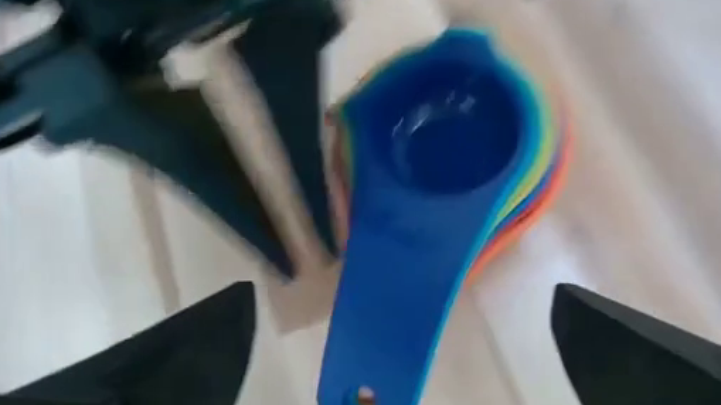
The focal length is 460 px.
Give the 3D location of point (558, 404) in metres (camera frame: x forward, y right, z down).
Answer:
(0.175, 0.078, 0.079)

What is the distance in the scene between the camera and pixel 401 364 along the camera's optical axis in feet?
0.436

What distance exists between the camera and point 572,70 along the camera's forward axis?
8.66 inches

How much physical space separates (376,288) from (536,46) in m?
0.158

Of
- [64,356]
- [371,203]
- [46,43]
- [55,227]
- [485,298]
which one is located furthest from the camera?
[55,227]

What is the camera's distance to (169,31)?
0.121 metres

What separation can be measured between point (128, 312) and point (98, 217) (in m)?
0.057

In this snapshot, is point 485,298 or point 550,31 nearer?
point 485,298

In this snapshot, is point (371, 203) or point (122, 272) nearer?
point (371, 203)

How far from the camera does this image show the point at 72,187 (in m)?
0.256

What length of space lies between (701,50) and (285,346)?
0.232 metres

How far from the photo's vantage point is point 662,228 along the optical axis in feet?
0.619

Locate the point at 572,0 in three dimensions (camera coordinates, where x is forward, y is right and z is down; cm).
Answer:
(23.2, 10.6, -10.0)

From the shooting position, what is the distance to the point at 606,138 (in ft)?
0.676

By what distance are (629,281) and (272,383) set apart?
0.516 feet

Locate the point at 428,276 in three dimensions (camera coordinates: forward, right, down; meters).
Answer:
(0.135, 0.020, 0.022)

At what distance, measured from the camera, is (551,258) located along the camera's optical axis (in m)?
0.194

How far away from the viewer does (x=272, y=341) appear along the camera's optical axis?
0.206 meters

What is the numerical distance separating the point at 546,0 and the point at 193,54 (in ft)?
0.634

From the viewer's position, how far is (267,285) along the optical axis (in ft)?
0.707

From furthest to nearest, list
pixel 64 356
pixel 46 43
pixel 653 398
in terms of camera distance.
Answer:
pixel 64 356
pixel 46 43
pixel 653 398

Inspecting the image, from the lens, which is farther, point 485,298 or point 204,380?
point 485,298

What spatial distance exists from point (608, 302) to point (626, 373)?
0.054 ft
